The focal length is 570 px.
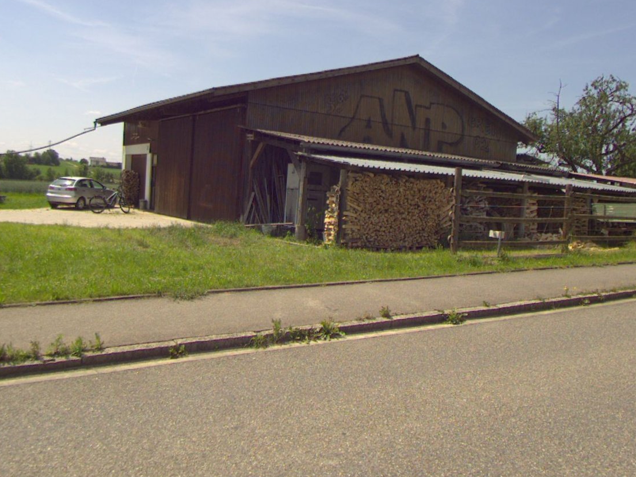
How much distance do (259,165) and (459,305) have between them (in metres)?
13.1

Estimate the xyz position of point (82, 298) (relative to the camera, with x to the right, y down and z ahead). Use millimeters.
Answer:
(-2715, 672, 6364)

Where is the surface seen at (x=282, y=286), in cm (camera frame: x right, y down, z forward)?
(-51, 63, 792)

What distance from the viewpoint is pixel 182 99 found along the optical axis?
22082 millimetres

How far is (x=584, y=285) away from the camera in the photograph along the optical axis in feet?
31.8

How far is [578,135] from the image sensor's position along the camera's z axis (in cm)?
3461

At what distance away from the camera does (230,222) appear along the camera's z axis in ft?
56.7

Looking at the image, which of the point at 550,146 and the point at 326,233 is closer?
the point at 326,233

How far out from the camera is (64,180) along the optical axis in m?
24.6

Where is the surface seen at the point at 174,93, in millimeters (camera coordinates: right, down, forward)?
(-5166, -5023, 19827)

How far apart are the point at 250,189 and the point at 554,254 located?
400 inches

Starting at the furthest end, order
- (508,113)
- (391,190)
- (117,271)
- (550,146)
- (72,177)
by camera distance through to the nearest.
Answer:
(550,146)
(508,113)
(72,177)
(391,190)
(117,271)

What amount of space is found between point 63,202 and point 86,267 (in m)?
19.6

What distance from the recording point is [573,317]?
773cm

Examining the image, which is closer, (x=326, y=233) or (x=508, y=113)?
(x=326, y=233)

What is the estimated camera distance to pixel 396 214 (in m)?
15.8

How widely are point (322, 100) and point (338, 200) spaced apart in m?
7.57

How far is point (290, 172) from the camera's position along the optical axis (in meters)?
18.0

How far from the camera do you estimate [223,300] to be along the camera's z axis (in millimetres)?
6832

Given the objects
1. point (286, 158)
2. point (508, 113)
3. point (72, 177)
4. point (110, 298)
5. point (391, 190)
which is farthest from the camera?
point (508, 113)

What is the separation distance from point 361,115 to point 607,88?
72.1ft

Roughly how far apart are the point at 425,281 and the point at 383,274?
0.67 meters

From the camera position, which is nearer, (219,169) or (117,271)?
(117,271)
